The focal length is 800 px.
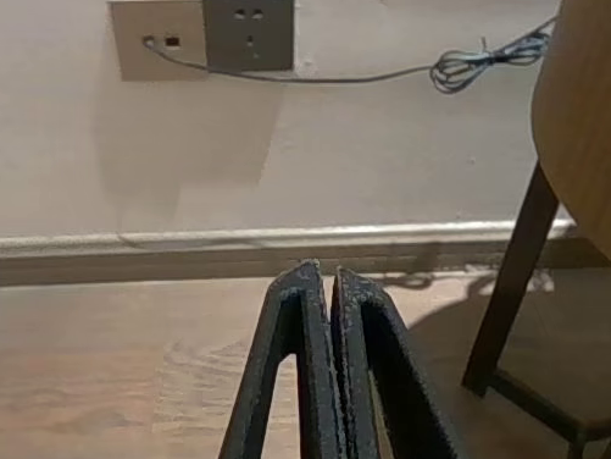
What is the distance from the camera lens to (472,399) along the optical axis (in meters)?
0.931

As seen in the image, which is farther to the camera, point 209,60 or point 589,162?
point 209,60

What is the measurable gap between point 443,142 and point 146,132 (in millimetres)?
333

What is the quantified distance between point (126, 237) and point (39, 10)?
0.328 metres

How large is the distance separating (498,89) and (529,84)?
1.32 inches

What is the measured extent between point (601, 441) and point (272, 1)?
0.588 metres

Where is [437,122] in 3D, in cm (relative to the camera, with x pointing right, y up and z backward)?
(14.5, 11.6, -89.8)

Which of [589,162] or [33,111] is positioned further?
[33,111]

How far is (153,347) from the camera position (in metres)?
0.967

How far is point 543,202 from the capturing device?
2.362 feet

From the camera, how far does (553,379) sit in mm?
948

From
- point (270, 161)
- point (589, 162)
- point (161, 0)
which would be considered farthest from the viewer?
point (270, 161)

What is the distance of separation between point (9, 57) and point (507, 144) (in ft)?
1.807

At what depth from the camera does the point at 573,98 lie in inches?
19.79

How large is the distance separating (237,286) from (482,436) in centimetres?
36.5

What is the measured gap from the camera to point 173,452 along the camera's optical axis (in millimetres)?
866

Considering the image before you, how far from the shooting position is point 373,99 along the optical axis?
2.845 feet

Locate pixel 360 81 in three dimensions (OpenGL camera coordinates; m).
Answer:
(0.056, 0.152, -0.846)

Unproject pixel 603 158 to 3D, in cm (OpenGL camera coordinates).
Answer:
(17.8, 4.1, -48.8)

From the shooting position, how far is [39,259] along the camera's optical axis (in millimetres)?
1003

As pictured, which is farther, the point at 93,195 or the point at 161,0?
the point at 93,195

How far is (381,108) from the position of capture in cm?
87.6

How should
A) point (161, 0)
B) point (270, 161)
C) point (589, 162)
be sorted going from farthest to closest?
point (270, 161) > point (161, 0) > point (589, 162)
